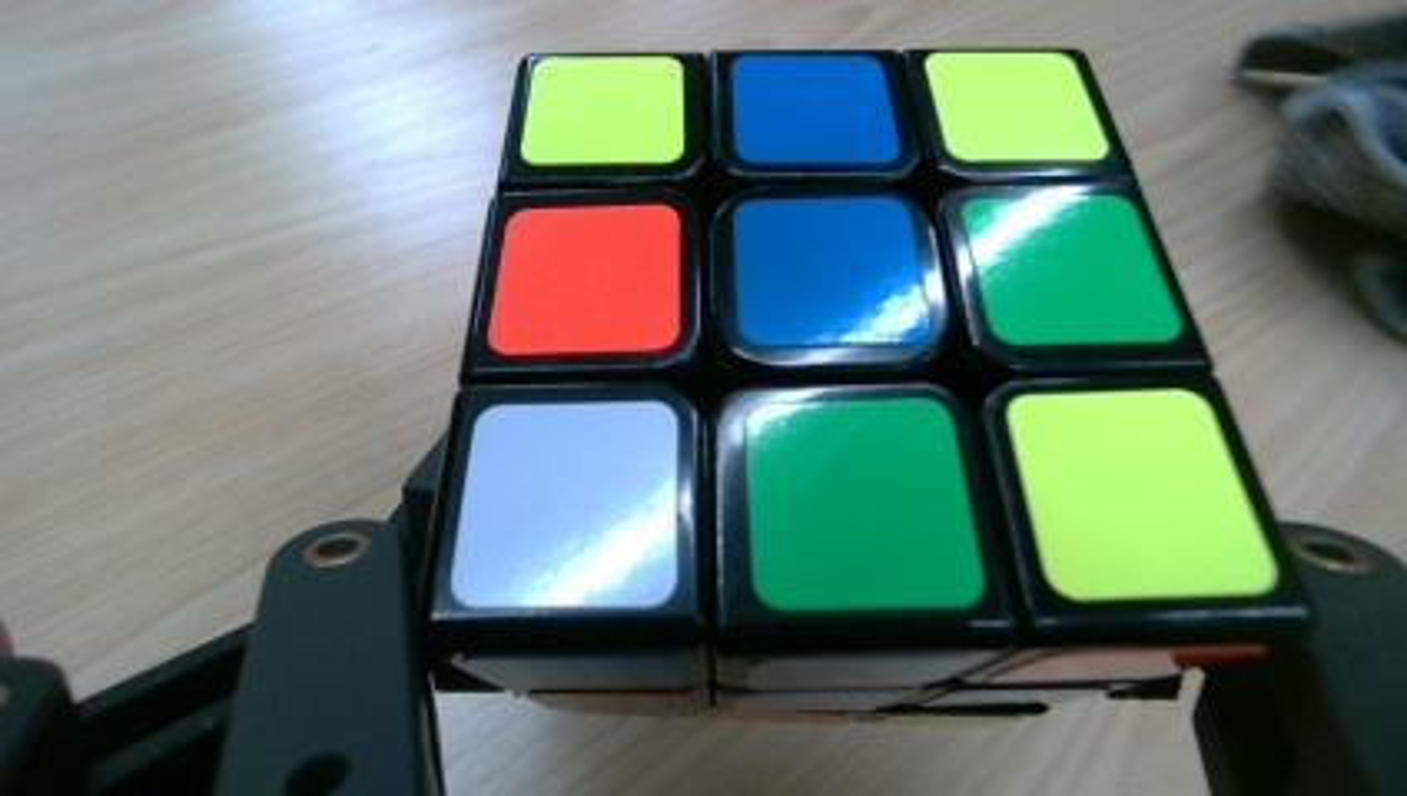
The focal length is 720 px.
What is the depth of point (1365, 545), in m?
0.072
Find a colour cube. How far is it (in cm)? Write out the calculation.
Pixel: (847, 472)
Edge pixels: (462, 383), (1212, 383)
Size in pixels = 1212 - 462 = 750 px
True size ≈ 7.0 cm
Depth = focal length · true size / size in pixels = 720 · 7.0 / 750 = 6.7 cm
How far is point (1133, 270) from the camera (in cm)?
7.2
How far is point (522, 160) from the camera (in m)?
0.081
